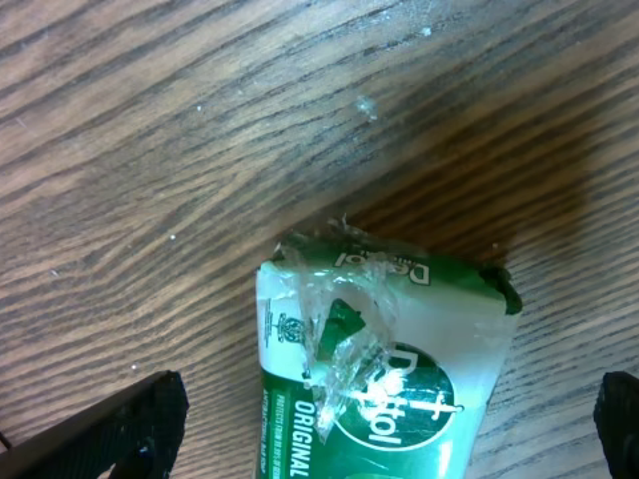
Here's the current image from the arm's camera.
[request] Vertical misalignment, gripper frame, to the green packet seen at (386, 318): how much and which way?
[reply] Up: 20 millimeters.
